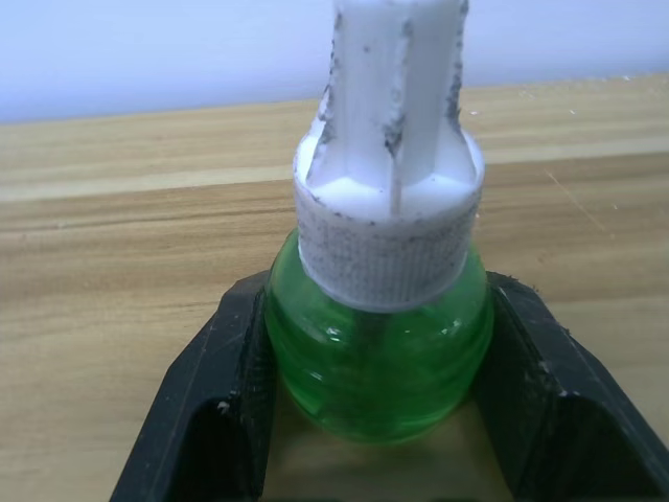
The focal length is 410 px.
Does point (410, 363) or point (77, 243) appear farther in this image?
point (77, 243)

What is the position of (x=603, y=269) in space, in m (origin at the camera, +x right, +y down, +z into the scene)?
(0.069, 0.005, 0.106)

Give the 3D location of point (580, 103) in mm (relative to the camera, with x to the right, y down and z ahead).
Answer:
(103, -63, 172)

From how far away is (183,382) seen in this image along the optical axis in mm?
61

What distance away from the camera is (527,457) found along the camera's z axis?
6.5cm

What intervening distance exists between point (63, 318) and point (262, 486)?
0.222ft

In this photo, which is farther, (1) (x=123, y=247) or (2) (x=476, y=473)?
(1) (x=123, y=247)

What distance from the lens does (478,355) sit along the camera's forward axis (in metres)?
0.071

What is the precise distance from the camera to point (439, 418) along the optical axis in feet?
0.249

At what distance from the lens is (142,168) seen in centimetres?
14.6

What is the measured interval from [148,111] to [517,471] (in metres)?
0.198

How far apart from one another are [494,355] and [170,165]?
0.408 feet

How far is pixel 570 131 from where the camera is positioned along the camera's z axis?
154mm

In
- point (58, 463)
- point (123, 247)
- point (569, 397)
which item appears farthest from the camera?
point (123, 247)

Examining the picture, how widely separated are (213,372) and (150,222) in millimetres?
80

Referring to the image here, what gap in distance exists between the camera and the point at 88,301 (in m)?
0.105

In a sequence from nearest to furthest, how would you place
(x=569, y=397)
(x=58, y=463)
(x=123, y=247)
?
(x=569, y=397) < (x=58, y=463) < (x=123, y=247)

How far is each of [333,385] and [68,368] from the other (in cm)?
6.7

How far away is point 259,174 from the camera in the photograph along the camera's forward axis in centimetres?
14.1

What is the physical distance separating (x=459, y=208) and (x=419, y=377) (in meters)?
0.028

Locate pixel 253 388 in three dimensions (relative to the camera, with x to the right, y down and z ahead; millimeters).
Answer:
(-13, 21, 64)

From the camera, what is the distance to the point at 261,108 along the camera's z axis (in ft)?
0.574

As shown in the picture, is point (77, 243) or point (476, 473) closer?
point (476, 473)
